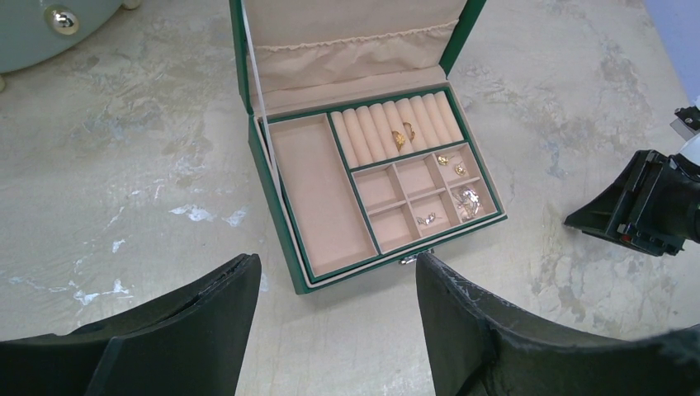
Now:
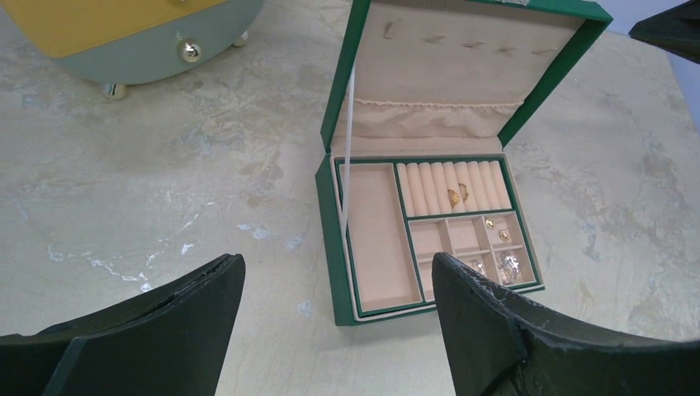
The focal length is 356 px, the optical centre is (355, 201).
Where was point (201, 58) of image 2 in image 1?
[82, 29]
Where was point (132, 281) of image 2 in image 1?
[62, 292]
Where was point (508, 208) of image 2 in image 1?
[460, 140]
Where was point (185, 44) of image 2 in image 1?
[52, 12]
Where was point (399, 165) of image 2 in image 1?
[334, 114]
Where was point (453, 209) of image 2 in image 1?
[400, 151]
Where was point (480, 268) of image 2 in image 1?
[437, 210]
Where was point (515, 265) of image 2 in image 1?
[475, 198]
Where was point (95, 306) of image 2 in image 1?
[24, 326]
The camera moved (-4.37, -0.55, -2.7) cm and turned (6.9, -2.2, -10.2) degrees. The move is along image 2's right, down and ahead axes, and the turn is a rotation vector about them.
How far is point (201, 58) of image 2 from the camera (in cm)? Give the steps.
In image 1: (82, 29)
Lens distortion: small
With the camera's turn undone = (82, 29) rotated by (-6.9, 2.2, 10.2) degrees = (145, 43)
Parallax in x = 145 - 201 = -56 px
Pixels from centre = 145 - 355 = -210 px
Depth = (focal length · move right - pixels from centre · move ahead) / parallax = (356 · (-4.37) - (-210) · (-2.7)) / (-56) = (-1555.72 - 567) / (-56) = -2122.72 / (-56) = 37.9 cm
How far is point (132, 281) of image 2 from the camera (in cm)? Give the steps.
In image 1: (62, 292)
Lens distortion: small
With the camera's turn undone = (62, 292) rotated by (-6.9, 2.2, 10.2) degrees = (61, 282)
Parallax in x = 61 - 132 = -71 px
Pixels from centre = 61 - 355 = -294 px
Depth = (focal length · move right - pixels from centre · move ahead) / parallax = (356 · (-4.37) - (-294) · (-2.7)) / (-71) = (-1555.72 - 793.8) / (-71) = -2349.52 / (-71) = 33.1 cm
